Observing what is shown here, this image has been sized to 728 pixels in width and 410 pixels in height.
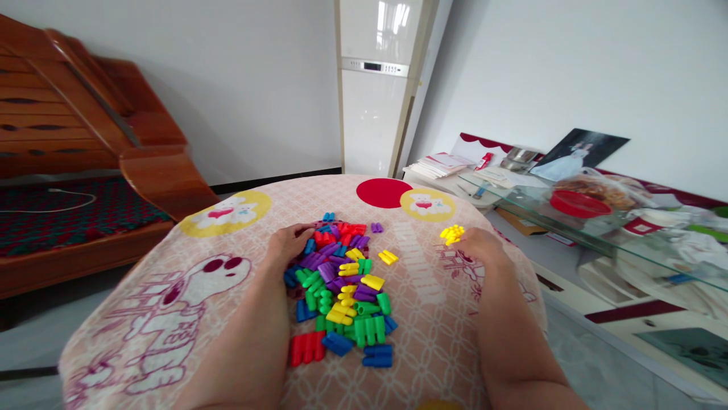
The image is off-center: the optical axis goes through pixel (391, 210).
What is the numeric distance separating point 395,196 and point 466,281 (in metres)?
0.394

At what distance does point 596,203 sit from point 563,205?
0.313 feet

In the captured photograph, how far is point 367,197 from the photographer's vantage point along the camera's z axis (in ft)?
2.001

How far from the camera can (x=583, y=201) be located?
649 mm

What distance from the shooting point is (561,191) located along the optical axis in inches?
26.54

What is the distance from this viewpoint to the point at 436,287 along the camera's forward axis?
14.42 inches

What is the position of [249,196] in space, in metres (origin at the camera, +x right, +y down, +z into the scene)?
(-0.430, -0.058, 0.541)

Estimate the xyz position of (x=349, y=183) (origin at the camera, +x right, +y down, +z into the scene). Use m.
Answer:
(-0.156, -0.135, 0.675)

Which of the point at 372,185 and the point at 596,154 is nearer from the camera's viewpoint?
the point at 372,185

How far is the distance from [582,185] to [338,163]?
4.781 feet

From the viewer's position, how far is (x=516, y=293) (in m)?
0.269

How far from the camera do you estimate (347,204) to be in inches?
22.24

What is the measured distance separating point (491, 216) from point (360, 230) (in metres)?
1.000

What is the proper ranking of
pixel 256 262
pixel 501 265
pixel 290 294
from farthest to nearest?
pixel 256 262 → pixel 290 294 → pixel 501 265

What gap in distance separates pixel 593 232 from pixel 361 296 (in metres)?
0.912

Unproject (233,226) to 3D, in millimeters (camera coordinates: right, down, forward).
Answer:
(-387, 53, 440)

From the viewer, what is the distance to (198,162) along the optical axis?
1.021 meters

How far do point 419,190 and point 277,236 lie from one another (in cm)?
50.6

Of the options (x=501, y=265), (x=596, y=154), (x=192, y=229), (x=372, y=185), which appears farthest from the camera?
(x=596, y=154)

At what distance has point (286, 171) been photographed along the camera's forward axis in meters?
1.343

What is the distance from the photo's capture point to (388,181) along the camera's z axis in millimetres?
725

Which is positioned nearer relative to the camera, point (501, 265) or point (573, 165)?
point (501, 265)

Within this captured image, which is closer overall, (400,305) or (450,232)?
(400,305)
